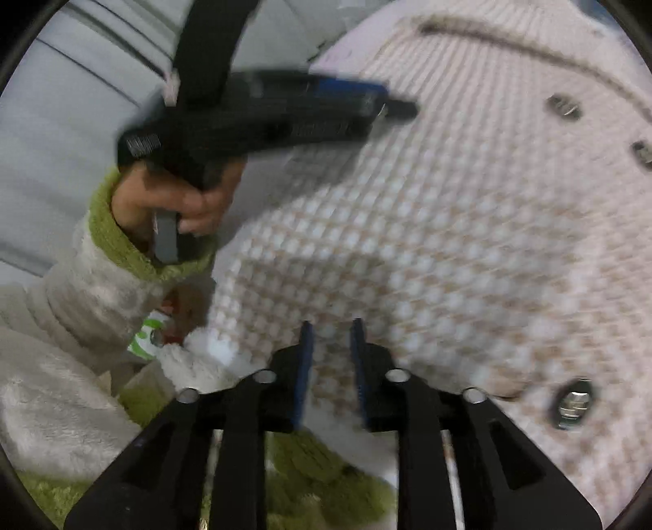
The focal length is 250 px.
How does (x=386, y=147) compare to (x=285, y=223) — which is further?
(x=285, y=223)

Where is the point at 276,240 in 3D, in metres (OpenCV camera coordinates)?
(-0.043, -0.020, 0.190)

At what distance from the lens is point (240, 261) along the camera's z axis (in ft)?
0.687

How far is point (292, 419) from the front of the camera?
0.068 m

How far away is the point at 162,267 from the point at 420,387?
7.97 inches

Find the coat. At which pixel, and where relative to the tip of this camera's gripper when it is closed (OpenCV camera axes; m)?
(428, 244), offset (0.052, -0.048, 0.001)

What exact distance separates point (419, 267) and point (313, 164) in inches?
4.63

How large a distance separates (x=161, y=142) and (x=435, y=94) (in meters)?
0.185

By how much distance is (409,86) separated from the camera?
0.159 m

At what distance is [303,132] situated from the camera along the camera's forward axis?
102 mm

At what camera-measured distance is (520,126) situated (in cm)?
10.9

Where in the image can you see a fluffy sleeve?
[82, 294]

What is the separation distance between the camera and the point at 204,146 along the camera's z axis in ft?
0.295

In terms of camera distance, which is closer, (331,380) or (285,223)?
(331,380)

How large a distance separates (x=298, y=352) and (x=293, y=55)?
1473 millimetres

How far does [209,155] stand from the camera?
9.4 centimetres

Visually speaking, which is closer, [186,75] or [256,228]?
[186,75]

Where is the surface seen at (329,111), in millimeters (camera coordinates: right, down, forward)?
(-1, -70, 99)

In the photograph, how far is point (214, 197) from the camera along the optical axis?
0.139 metres
